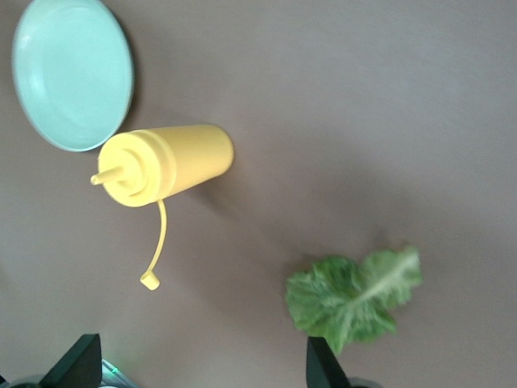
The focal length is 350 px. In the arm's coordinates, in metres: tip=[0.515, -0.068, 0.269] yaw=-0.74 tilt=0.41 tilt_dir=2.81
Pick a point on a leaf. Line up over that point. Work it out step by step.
Leaf: at (339, 301)
Going straight down, the gripper lands at: (306, 209)
Error right in the image ≈ 0.046 m
Error up in the image ≈ -0.101 m
Image right, in the arm's axes = (cos(yaw), sin(yaw)) = (cos(-0.74), sin(-0.74)) = (0.738, -0.674)
Image up, in the arm's axes = (-sin(yaw), cos(yaw)) = (0.674, 0.738)
Move = error right × image right + error up × image up = 0.046 × (0.738, -0.674) + (-0.101) × (0.674, 0.738) = (-0.034, -0.106) m
Target = tip + move = (0.515, -0.068) + (-0.034, -0.106) = (0.481, -0.174) m
Length of the move = √((-0.034)² + (-0.106)²) = 0.111 m
Lined up already (within 0.02 m)? 0.111 ≥ 0.02, so no
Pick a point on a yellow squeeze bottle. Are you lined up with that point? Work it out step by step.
Yellow squeeze bottle: at (147, 166)
Going straight down, the gripper lands at: (306, 209)
Error right in the image ≈ -0.102 m
Error up in the image ≈ 0.067 m
Image right, in the arm's axes = (cos(yaw), sin(yaw)) = (cos(-0.74), sin(-0.74)) = (0.738, -0.674)
Image up, in the arm's axes = (-sin(yaw), cos(yaw)) = (0.674, 0.738)
Move = error right × image right + error up × image up = -0.102 × (0.738, -0.674) + 0.067 × (0.674, 0.738) = (-0.030, 0.118) m
Target = tip + move = (0.515, -0.068) + (-0.030, 0.118) = (0.485, 0.050) m
Length of the move = √((-0.030)² + 0.118²) = 0.122 m
Lined up (within 0.02 m)? 0.122 ≥ 0.02, so no
